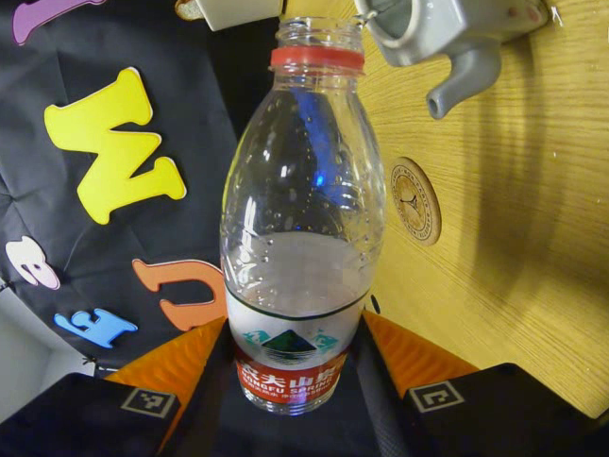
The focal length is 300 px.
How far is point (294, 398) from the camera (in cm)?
11.7
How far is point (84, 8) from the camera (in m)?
0.458
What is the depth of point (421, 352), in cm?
9.3
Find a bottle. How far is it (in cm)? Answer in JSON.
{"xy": [303, 196], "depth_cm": 8.8}
